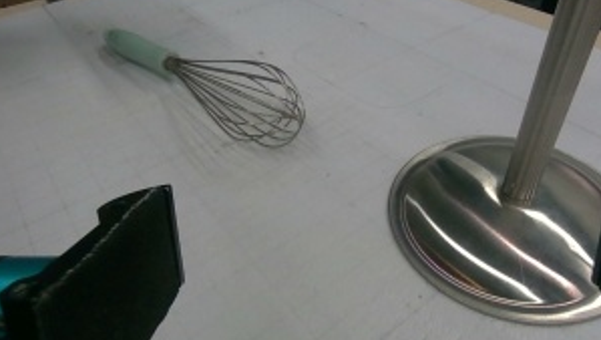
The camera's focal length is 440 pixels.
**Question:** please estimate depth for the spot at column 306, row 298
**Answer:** ~8.7 in.

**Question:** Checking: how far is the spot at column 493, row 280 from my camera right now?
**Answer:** ~8.3 in.

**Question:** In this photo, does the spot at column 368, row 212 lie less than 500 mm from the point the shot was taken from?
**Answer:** Yes.

